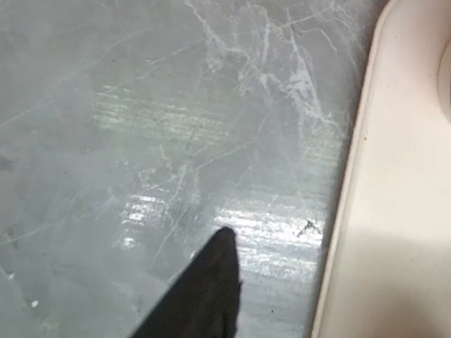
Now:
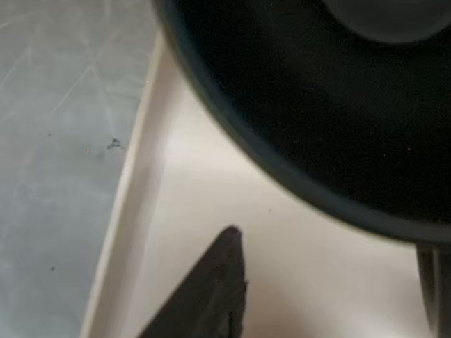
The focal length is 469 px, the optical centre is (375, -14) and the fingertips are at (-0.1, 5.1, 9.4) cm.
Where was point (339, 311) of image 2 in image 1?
out of view
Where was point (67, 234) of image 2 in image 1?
[281, 287]
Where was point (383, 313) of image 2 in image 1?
out of view
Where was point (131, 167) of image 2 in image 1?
[335, 238]
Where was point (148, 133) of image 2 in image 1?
[339, 217]
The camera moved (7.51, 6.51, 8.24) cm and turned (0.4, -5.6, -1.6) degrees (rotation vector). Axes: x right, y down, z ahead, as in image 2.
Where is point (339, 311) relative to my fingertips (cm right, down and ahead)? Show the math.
Same point in image 1: out of view, so can't triangulate
Depth ~ 16.0 cm
Right of the camera ~ -1.2 cm
Down from the camera ~ 10.4 cm
Offset = (right, down, depth) - fingertips = (-1.2, 10.4, 16.0) - (-0.1, 5.1, 9.4) = (-1.1, 5.3, 6.6) cm
If I closed now, would that point be between the fingertips? no
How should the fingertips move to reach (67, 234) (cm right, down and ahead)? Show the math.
Same point in image 1: (281, 287)
Lens distortion: small
With the camera's turn undone = (281, 287) rotated by (-0.4, 5.6, 1.6) degrees = (319, 285)
Shift in x = 319 - 67 = 252 px
Pixels from centre = 319 - 375 = -56 px
Depth = (focal length * move right - pixels from centre * move ahead) / shift = (469 * 7.51 - (-56) * 8.24) / 252 = (3522.19 - (-461.44)) / 252 = 3983.63 / 252 = 15.8 cm
Right of the camera ~ -10.4 cm
Down from the camera ~ 7.8 cm
Offset = (right, down, depth) - fingertips = (-10.4, 7.8, 15.8) - (-0.1, 5.1, 9.4) = (-10.3, 2.7, 6.4) cm
If I closed now, would that point be between the fingertips? no
